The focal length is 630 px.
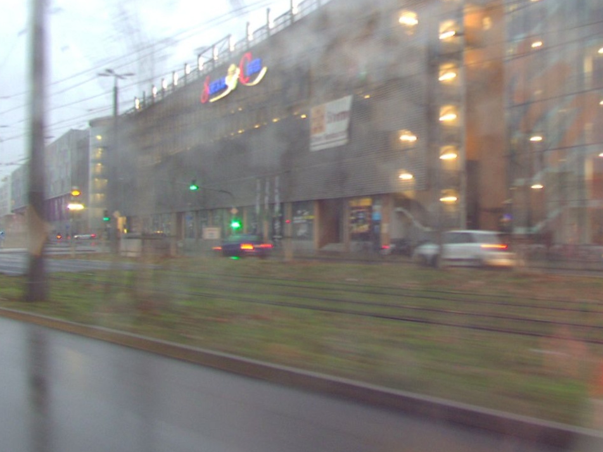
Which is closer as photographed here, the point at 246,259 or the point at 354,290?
the point at 354,290

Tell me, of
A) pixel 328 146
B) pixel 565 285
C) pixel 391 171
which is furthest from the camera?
pixel 328 146

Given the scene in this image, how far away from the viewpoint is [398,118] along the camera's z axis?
1890 inches

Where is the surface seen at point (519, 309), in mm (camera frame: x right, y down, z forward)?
(4510, 1668, 12773)

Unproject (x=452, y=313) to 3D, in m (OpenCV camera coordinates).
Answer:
(2.95, 1.67, 12.15)

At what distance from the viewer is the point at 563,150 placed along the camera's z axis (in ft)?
123

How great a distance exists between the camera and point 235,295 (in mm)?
16396

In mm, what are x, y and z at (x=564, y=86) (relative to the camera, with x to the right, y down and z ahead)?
(16825, -8680, 39230)

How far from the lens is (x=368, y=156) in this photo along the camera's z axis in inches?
2043

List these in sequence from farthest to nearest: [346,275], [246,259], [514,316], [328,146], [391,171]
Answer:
[328,146], [391,171], [246,259], [346,275], [514,316]

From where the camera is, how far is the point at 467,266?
900 inches

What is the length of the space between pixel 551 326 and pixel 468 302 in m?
3.85

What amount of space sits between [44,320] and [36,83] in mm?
4929

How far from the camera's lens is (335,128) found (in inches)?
2184

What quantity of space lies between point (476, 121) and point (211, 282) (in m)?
33.9

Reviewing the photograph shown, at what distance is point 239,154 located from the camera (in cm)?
7416

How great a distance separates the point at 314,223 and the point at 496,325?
49.4 m

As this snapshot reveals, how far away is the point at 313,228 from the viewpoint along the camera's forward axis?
59816mm

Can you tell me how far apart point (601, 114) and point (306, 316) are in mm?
30440

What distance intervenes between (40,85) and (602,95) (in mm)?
32318

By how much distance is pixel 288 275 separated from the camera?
77.9 feet

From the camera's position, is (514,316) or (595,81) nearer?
(514,316)

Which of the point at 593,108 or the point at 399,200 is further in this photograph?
the point at 399,200
